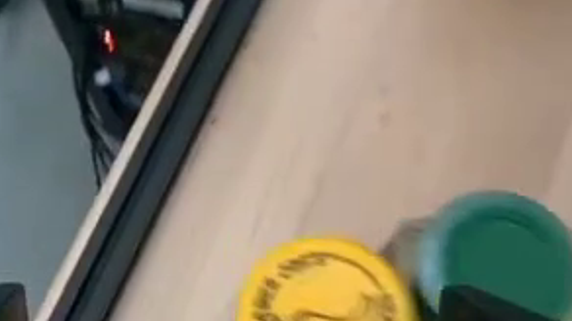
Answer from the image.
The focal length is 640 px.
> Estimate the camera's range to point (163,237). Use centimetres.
28.0
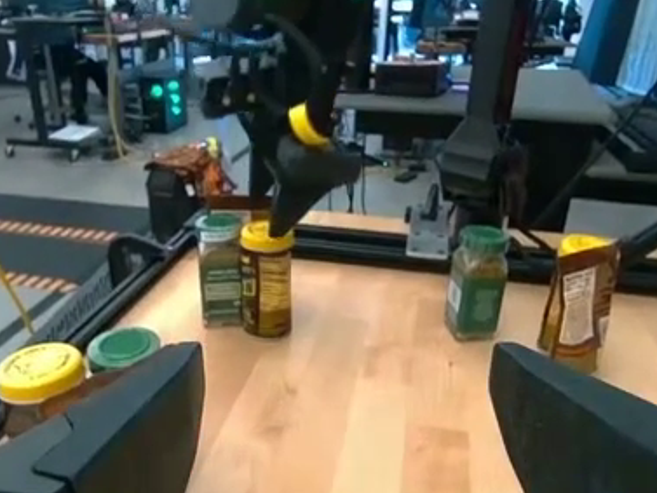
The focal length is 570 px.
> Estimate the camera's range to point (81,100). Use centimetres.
438.0
